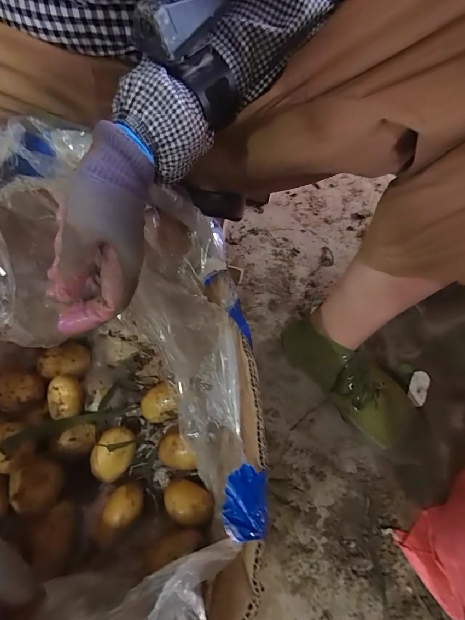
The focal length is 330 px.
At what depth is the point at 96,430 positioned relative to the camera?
445 millimetres

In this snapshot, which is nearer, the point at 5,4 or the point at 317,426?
the point at 5,4

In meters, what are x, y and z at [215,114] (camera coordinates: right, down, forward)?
(-0.014, -0.158, 0.265)

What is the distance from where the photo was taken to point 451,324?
566 mm

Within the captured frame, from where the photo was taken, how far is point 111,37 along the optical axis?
27.7 centimetres

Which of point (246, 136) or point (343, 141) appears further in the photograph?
point (246, 136)

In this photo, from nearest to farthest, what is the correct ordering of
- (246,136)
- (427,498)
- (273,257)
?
(246,136), (427,498), (273,257)

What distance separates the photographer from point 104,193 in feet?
0.763

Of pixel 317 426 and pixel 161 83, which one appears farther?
pixel 317 426

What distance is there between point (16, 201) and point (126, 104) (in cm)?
18.1

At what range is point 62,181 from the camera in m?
0.327

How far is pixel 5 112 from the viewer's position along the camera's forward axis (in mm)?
347

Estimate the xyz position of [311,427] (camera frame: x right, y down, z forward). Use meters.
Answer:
(0.116, 0.172, 0.481)

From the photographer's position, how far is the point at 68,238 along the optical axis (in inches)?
9.01

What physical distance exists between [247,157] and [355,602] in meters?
0.516

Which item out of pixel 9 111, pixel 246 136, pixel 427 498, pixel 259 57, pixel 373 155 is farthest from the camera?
pixel 427 498

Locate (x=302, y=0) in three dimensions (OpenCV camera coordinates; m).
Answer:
(0.052, -0.232, 0.246)

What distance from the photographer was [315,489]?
17.56 inches

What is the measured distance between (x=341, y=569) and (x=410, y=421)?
0.208 meters

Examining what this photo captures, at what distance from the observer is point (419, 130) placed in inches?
7.91

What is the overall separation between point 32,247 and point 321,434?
0.451 m

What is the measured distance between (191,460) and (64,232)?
32.4 cm

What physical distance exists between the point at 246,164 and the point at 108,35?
154 mm
